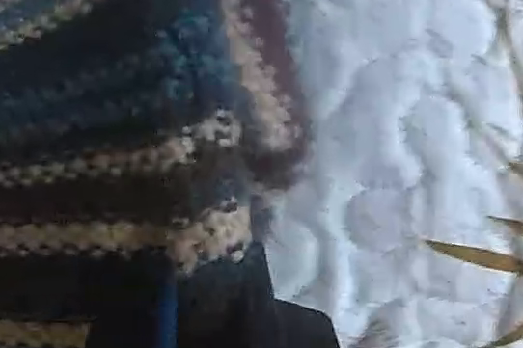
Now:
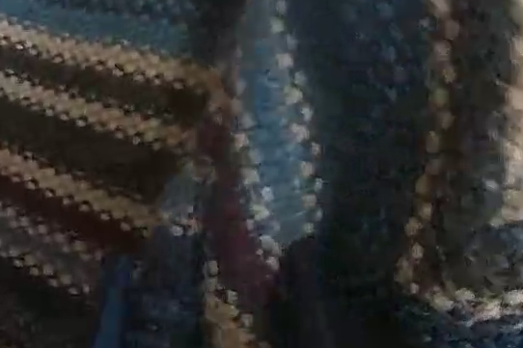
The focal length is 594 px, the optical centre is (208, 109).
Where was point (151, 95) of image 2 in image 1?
out of view
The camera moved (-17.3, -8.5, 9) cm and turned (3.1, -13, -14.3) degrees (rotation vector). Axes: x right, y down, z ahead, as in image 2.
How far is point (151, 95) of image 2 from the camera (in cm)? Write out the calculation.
Same point in image 1: out of view, so can't triangulate
Depth by eye ≈ 16.6 cm
